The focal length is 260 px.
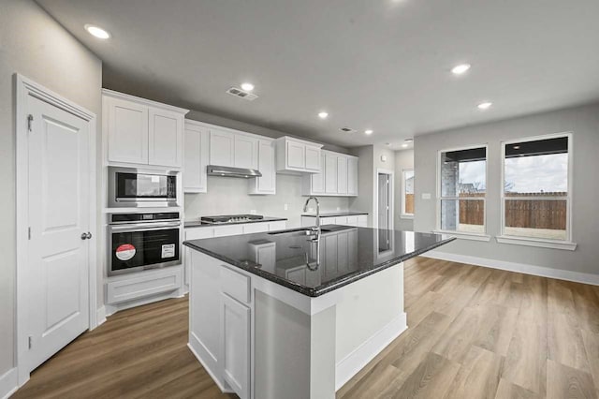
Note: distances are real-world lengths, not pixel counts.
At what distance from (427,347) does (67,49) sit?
3878 millimetres

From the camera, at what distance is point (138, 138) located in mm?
2982

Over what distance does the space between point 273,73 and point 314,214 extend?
11.0 ft

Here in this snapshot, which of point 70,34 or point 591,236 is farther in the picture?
point 591,236

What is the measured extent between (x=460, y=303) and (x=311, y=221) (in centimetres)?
311

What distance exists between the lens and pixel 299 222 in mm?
5734

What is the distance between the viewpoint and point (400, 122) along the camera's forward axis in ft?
15.5

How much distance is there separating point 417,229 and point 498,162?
1922 millimetres

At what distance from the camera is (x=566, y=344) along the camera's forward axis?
2219 mm

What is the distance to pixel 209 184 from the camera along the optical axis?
4.23 meters

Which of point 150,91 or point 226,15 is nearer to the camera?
point 226,15

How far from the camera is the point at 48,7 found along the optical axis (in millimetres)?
1891

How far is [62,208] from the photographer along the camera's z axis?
2.12 meters

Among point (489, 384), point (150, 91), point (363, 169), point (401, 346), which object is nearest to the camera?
point (489, 384)

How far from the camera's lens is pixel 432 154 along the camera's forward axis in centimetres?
544

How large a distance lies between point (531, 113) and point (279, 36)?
173 inches

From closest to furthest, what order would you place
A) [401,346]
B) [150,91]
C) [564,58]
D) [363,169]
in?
[401,346] < [564,58] < [150,91] < [363,169]

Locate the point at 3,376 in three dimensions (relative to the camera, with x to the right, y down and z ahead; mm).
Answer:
(-1822, 1085, 1598)

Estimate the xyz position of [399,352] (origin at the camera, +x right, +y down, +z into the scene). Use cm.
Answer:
(80, 123, 208)

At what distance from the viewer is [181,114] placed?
11.0 ft

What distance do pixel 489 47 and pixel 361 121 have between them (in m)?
2.39

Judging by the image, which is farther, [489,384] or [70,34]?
[70,34]

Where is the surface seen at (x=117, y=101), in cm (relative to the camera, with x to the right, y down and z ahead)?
(-199, -107, 285)
